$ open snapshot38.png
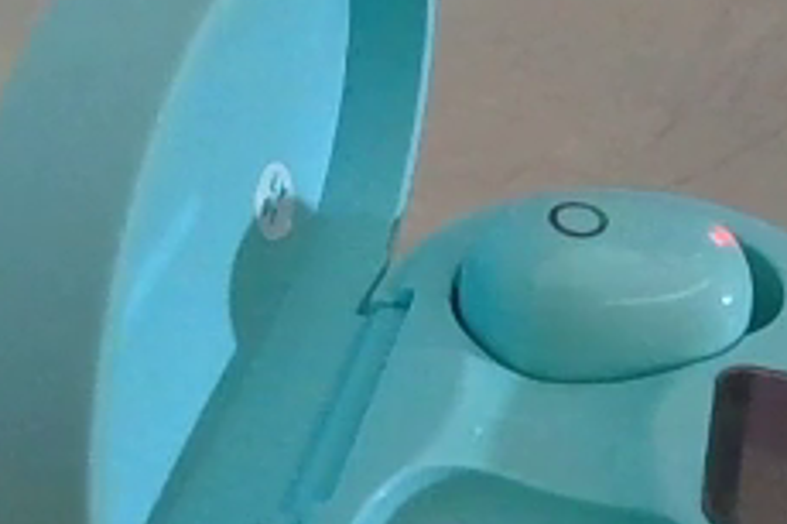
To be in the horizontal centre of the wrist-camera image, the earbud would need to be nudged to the left.
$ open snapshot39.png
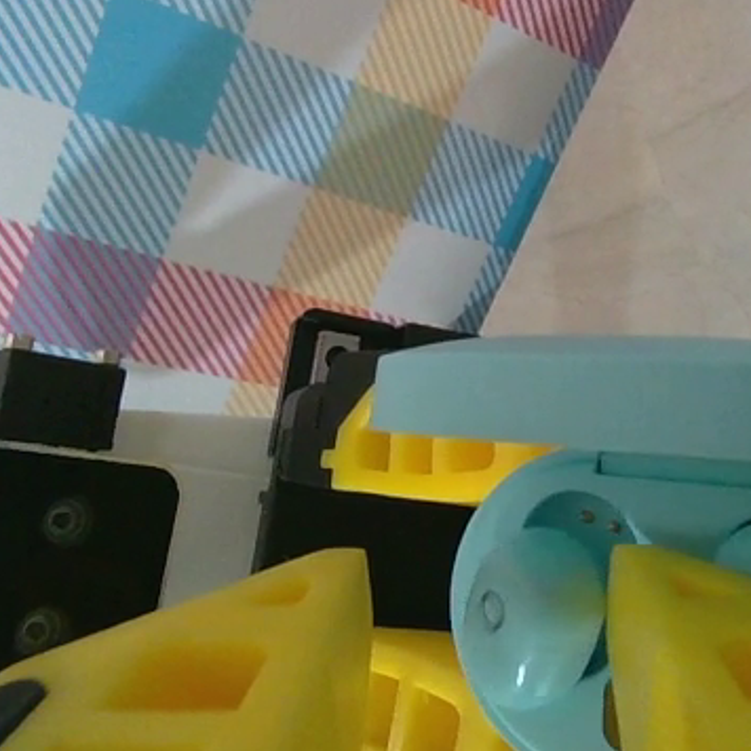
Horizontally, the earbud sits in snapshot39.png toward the right.
